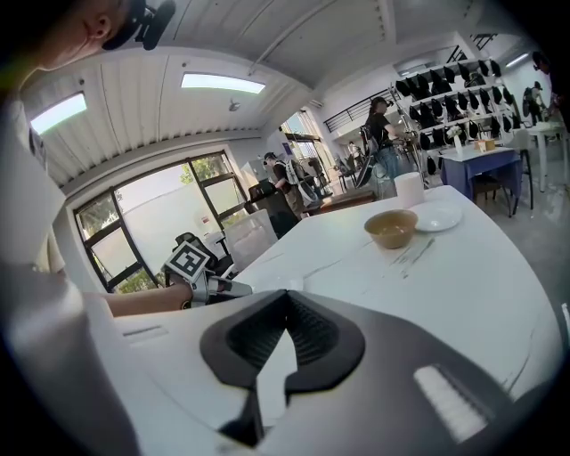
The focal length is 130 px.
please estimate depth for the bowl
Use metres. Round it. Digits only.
0.3

